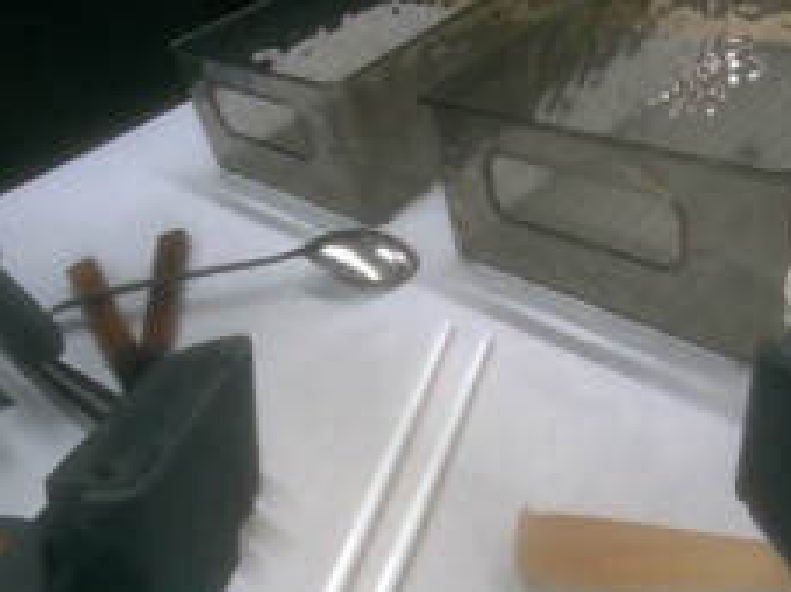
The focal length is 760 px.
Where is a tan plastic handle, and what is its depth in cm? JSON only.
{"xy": [582, 551], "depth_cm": 20.4}
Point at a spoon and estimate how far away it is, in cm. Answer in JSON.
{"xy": [365, 257], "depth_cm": 35.9}
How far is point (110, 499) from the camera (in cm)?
6.4
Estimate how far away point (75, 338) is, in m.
0.355
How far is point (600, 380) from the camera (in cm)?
27.0
